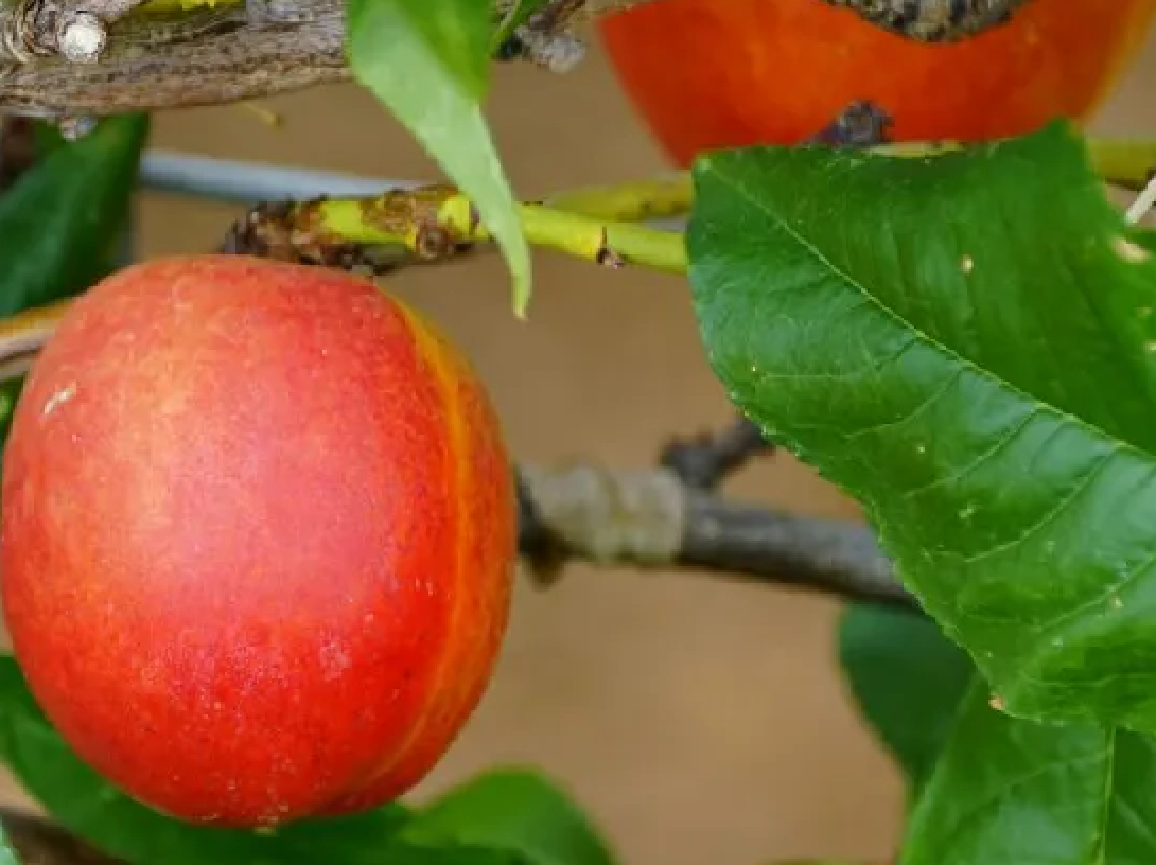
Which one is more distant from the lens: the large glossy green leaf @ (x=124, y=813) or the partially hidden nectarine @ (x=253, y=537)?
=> The large glossy green leaf.
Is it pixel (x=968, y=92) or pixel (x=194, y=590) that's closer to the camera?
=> Pixel (x=194, y=590).
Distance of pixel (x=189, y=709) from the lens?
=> 303 millimetres.
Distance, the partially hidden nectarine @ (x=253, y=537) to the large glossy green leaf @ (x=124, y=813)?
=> 74 millimetres.
